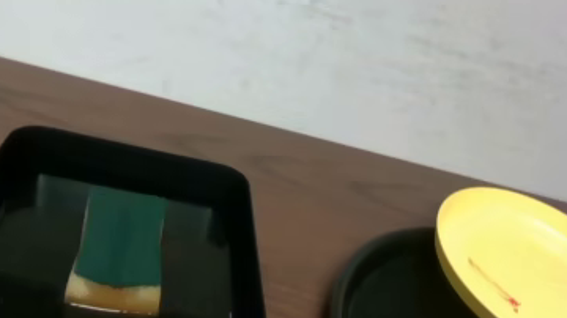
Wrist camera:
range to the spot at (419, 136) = 64.6 centimetres
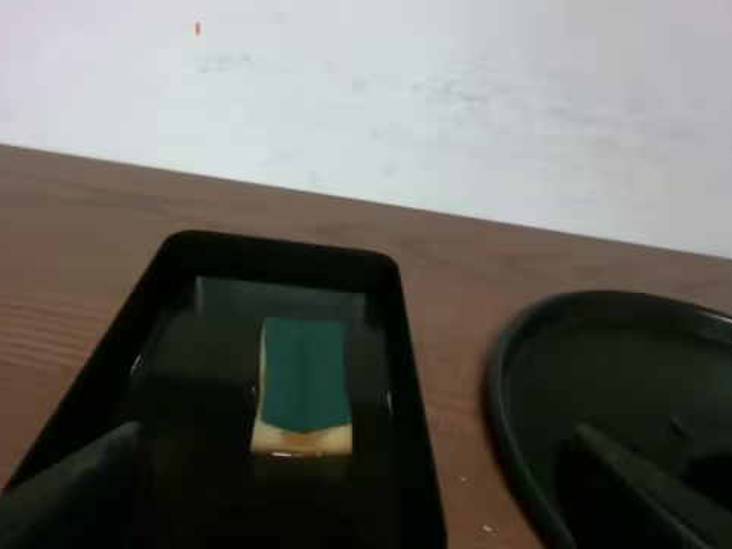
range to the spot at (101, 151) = 59.1 centimetres
